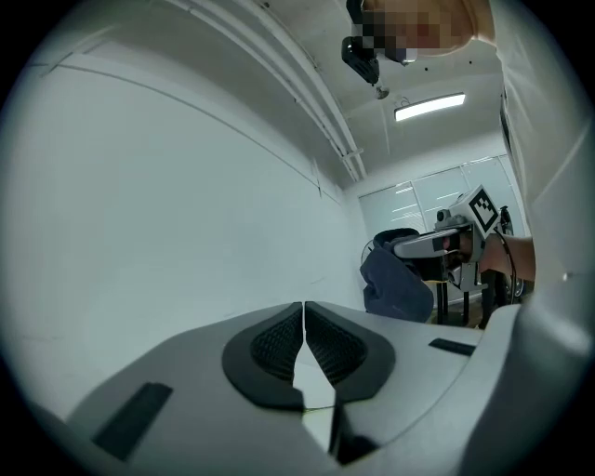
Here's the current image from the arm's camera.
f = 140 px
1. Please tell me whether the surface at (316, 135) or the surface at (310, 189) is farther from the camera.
the surface at (316, 135)
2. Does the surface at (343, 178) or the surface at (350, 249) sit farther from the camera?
the surface at (343, 178)
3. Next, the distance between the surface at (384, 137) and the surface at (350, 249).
2.51 m
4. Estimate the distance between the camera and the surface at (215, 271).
0.53 m
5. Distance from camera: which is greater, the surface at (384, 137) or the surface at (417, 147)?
the surface at (384, 137)
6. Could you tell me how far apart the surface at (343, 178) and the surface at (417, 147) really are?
1.71 m
